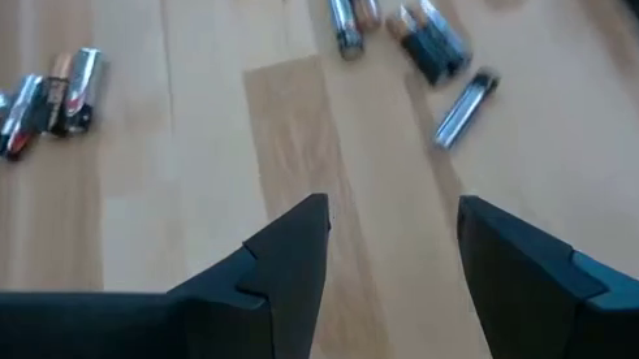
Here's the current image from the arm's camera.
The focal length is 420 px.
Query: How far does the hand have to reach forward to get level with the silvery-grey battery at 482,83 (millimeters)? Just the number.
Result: 135
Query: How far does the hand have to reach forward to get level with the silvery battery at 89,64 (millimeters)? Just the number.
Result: 144
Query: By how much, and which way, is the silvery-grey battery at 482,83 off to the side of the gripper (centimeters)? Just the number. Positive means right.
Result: 5.8
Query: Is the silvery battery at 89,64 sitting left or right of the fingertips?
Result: left
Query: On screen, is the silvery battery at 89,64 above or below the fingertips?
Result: above
